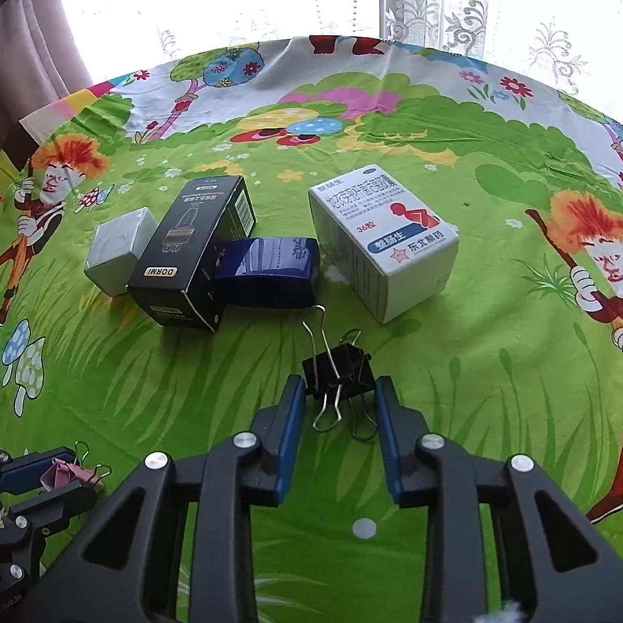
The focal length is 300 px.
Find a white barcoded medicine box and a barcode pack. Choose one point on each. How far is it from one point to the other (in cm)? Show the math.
White barcoded medicine box: at (388, 244), depth ≈ 11.7 cm
Barcode pack: at (170, 282), depth ≈ 11.6 cm
Gap across the image ≈ 9.4 cm
Depth gap = 11.7 - 11.6 = 0.1 cm
Distance = sqrt(gap across the image^2 + depth gap^2) = sqrt(9.4^2 + 0.1^2) = 9.4 cm
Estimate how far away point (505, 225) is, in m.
0.178
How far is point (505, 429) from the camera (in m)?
0.115
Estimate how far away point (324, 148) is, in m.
0.234
